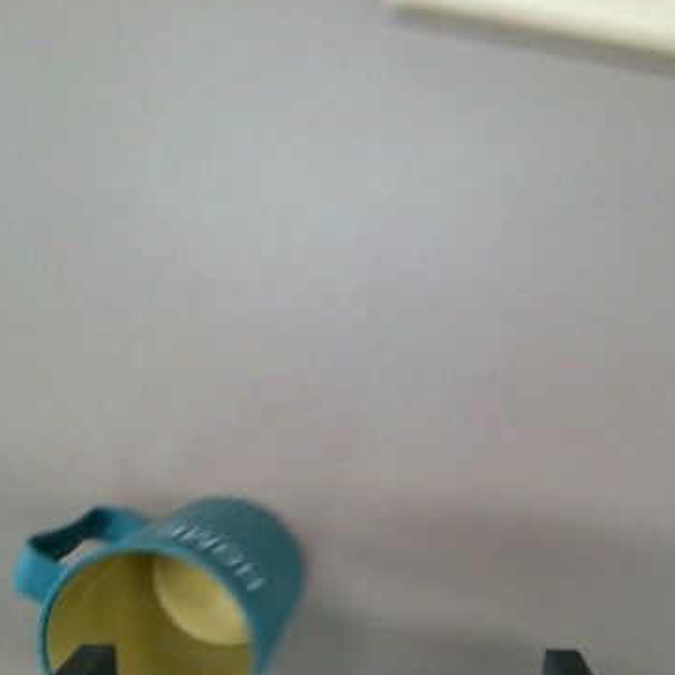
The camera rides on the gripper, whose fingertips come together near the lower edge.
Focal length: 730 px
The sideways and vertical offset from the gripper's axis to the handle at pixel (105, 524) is 12 cm to the left and 2 cm down.
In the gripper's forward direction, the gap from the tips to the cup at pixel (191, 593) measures 17 cm.
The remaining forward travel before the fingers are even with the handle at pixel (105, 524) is 19 cm.
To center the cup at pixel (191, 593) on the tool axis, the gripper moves 8 cm to the left and 5 cm down.
